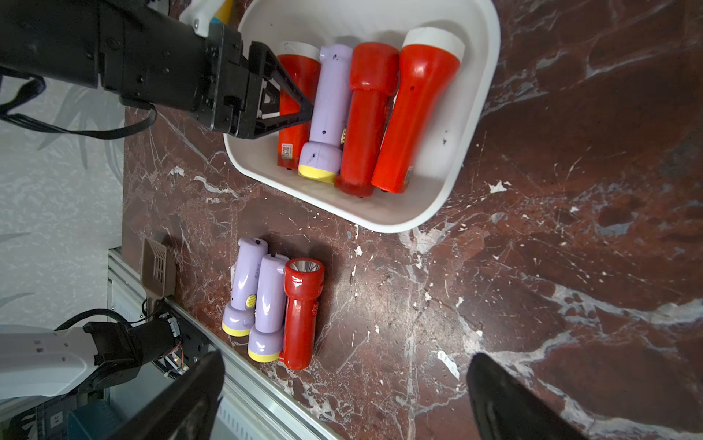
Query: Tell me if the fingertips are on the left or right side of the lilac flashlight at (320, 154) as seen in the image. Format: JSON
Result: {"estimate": "right"}
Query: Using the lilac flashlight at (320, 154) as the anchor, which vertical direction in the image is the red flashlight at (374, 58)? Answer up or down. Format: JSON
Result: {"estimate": "up"}
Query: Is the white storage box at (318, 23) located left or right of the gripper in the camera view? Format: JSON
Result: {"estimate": "left"}
